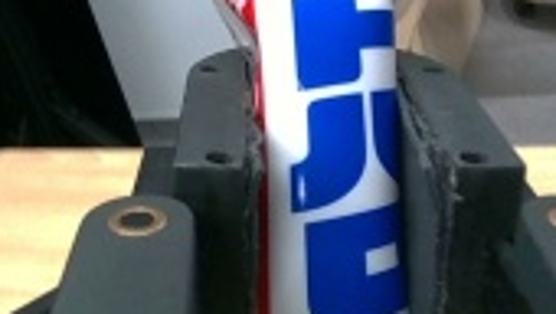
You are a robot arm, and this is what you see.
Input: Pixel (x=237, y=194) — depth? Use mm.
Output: 75mm
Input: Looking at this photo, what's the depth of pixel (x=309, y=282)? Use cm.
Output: 8.6cm
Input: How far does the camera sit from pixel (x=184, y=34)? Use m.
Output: 1.505m
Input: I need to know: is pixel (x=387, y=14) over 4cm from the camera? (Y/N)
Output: Y
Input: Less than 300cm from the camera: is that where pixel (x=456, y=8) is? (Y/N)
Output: Y
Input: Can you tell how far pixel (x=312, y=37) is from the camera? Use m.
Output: 0.086m
